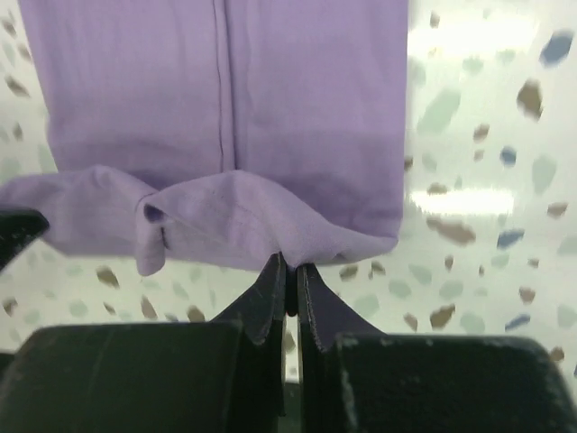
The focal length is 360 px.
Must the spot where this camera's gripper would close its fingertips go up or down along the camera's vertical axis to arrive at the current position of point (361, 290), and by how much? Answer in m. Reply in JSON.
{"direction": "down", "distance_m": 0.028}

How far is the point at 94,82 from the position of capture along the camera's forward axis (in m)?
0.232

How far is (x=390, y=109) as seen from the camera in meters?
0.200

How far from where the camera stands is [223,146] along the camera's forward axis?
0.224m

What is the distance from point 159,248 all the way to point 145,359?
198 mm

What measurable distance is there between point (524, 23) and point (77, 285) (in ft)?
1.141

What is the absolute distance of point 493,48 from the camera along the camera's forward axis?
0.185m

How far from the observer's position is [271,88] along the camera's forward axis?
20.9 centimetres

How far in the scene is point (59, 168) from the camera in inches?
10.06

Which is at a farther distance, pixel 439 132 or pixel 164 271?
pixel 164 271

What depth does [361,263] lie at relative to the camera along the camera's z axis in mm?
233

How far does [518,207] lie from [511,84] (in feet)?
0.226

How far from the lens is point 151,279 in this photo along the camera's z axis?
269mm

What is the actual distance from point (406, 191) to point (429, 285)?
0.211 feet

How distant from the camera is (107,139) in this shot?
0.792ft

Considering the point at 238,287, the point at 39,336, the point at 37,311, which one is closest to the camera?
the point at 39,336

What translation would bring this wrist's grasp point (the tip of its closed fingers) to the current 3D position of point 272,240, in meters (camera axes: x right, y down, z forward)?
(-0.008, -0.010, 0.003)

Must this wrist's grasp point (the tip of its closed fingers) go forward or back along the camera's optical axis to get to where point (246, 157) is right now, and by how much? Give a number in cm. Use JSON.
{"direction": "forward", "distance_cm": 7.5}

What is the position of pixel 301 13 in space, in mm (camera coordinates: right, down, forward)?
(3, -116, 197)

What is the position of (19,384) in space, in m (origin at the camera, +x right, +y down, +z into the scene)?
(-0.024, 0.014, 0.031)

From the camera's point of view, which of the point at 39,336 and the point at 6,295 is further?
the point at 6,295

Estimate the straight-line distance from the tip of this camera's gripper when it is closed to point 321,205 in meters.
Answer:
0.078

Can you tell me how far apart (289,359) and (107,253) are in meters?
0.151

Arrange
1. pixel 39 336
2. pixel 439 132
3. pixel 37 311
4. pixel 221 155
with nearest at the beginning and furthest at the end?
pixel 39 336 → pixel 439 132 → pixel 221 155 → pixel 37 311

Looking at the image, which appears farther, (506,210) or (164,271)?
(164,271)

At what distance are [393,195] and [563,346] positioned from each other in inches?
5.85

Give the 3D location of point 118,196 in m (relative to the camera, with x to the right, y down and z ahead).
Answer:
(-0.106, -0.015, 0.211)
